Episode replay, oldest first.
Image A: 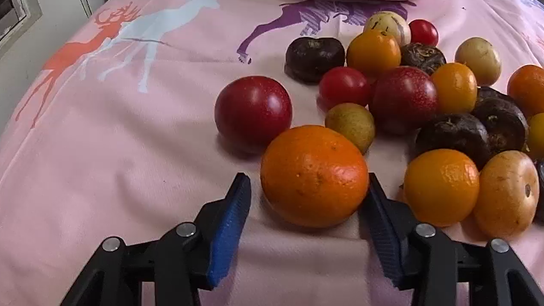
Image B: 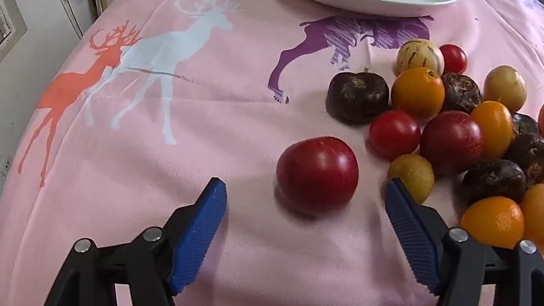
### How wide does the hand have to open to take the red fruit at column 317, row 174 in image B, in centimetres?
I'd say 4.0 centimetres.

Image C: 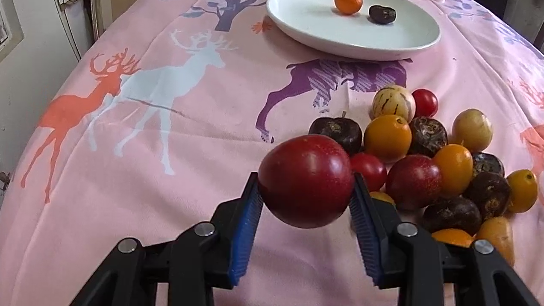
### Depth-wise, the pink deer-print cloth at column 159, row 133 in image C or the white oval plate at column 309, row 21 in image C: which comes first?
It looks like the pink deer-print cloth is nearer.

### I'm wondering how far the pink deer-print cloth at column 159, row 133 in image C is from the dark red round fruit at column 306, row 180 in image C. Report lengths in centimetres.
They're about 16.9 centimetres apart.

